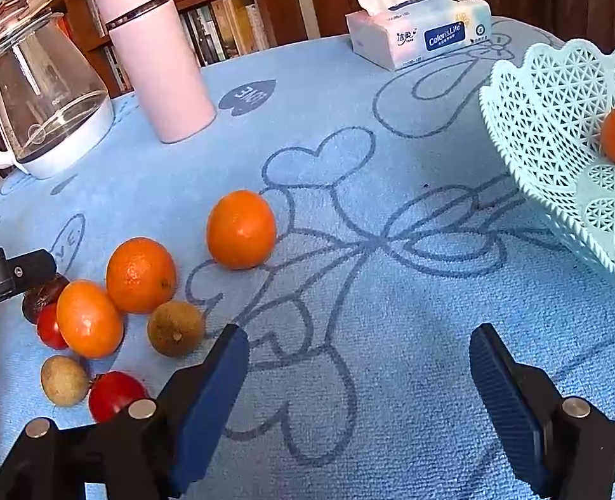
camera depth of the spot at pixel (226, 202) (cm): 19
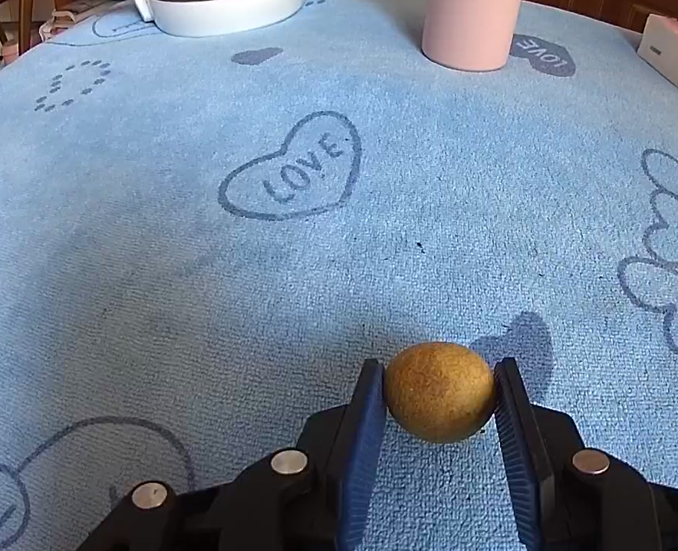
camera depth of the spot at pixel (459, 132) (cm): 23
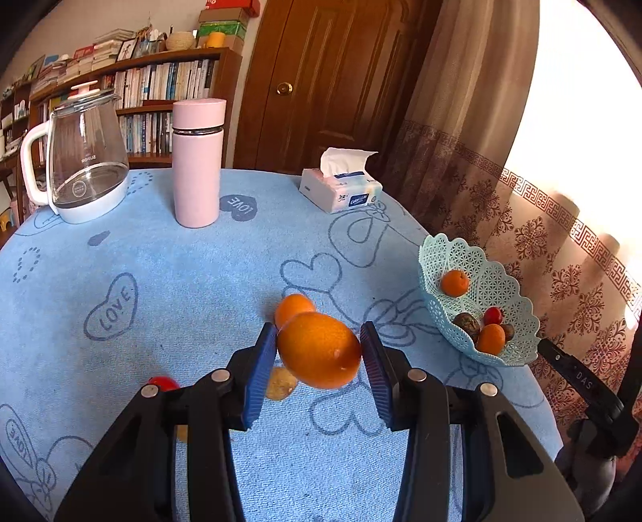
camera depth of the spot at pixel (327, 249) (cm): 32
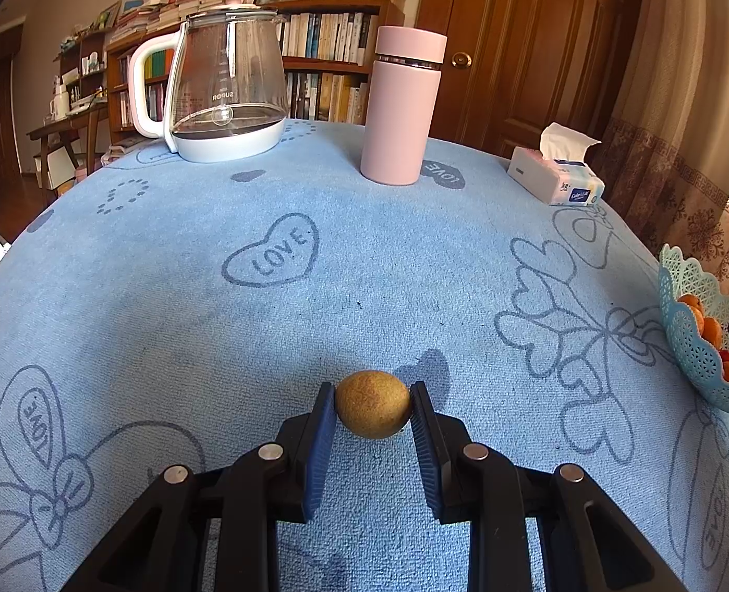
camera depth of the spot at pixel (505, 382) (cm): 16
